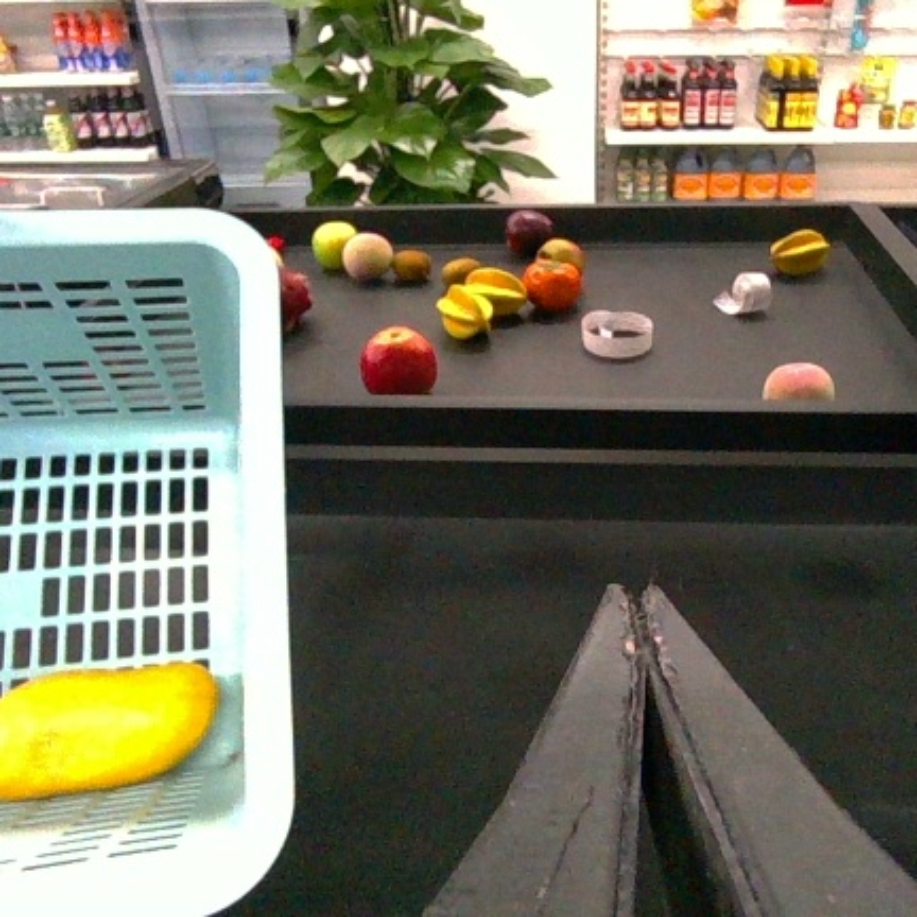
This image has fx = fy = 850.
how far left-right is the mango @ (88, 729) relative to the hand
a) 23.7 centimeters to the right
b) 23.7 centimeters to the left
b)
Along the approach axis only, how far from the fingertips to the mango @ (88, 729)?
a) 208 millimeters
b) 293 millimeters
a)
